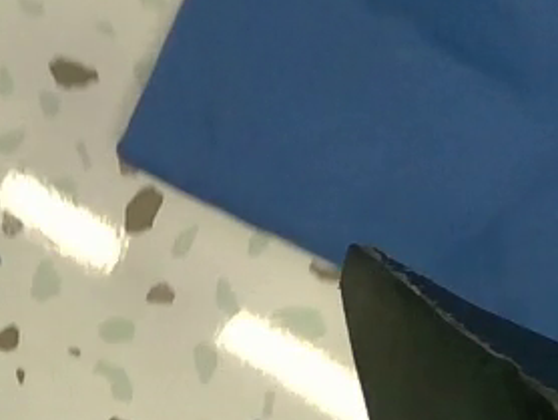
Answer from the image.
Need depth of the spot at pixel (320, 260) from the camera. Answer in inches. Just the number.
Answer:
12.3
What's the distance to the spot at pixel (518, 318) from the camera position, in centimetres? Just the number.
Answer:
31.3
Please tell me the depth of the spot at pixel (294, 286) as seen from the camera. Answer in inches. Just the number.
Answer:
12.3
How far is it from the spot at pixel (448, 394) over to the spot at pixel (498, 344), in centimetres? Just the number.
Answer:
0.9
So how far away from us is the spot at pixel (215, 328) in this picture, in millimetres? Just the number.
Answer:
315
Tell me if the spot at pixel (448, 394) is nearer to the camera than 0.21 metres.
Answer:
yep
